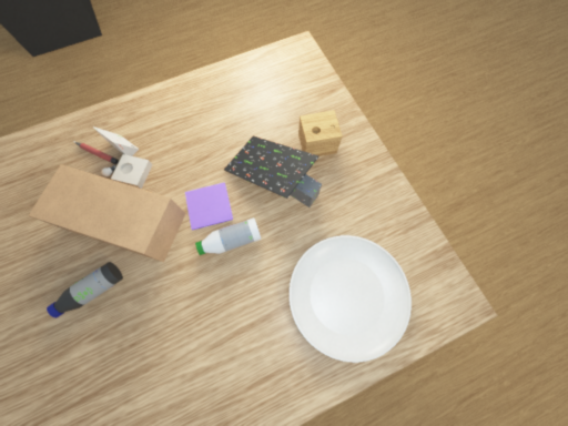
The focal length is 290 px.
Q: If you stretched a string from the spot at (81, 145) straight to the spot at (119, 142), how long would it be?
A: Roughly 12.2 cm
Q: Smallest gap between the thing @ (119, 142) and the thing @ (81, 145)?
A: Roughly 1.9 cm
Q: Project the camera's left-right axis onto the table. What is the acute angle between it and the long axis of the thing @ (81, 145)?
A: Roughly 26°
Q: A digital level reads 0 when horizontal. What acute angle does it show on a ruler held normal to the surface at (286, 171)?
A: Roughly 66°
